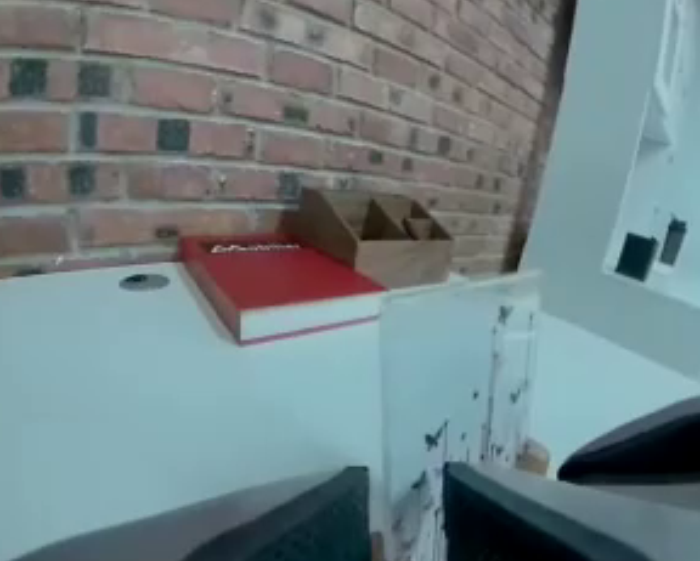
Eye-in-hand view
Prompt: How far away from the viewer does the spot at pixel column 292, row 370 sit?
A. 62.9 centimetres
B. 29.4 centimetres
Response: B. 29.4 centimetres

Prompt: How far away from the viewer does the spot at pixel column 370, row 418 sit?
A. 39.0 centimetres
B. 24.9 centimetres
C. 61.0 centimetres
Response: B. 24.9 centimetres

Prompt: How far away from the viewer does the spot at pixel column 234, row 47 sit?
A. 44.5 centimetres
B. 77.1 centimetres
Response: A. 44.5 centimetres

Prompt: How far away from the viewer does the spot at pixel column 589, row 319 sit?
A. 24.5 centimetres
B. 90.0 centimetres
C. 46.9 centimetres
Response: B. 90.0 centimetres

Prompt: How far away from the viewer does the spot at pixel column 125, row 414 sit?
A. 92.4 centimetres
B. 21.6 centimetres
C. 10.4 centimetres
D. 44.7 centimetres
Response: B. 21.6 centimetres

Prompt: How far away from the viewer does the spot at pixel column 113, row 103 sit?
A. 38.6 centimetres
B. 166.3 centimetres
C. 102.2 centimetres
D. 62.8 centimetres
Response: A. 38.6 centimetres

